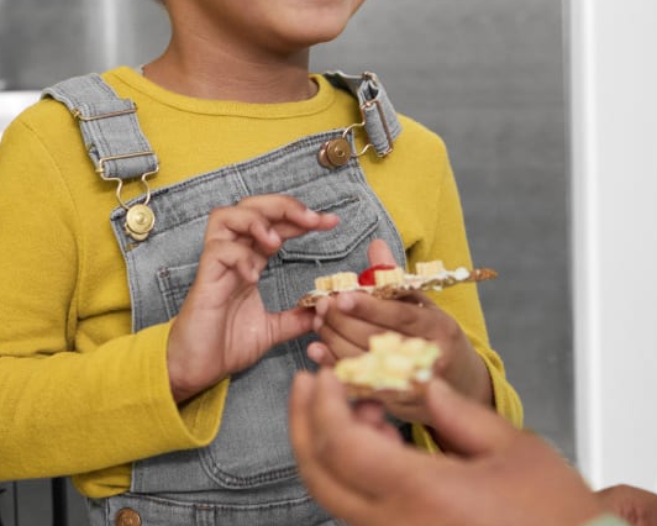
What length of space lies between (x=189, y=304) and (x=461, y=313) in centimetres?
26

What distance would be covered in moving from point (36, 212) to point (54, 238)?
20 mm

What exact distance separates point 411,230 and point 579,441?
0.57m

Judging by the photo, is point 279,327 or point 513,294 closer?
point 279,327

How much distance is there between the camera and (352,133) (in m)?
1.11

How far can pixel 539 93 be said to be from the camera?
1.59m

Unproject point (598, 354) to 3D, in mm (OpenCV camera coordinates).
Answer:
(264, 90, 1586)

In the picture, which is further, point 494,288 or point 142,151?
point 494,288

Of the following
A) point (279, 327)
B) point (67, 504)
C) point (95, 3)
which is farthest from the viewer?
point (95, 3)

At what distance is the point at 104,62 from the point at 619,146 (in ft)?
1.86

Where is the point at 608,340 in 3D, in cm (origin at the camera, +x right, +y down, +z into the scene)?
(28, 8, 162)

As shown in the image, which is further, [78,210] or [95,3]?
[95,3]

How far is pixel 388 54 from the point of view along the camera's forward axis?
1.63 meters

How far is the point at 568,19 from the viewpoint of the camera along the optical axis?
1.52m

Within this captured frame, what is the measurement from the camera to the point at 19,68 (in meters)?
1.79

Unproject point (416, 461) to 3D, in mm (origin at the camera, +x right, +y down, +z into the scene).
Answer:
(33, 73, 600)

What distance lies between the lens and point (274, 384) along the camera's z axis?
1.04m

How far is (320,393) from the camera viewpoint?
0.64 meters

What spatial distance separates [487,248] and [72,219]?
27.6 inches

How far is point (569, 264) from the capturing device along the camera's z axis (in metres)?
1.61

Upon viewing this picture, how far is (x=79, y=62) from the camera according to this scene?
176 cm

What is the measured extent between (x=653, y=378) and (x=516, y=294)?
28 centimetres

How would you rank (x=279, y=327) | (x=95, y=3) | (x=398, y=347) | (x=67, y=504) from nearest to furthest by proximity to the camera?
1. (x=398, y=347)
2. (x=279, y=327)
3. (x=67, y=504)
4. (x=95, y=3)
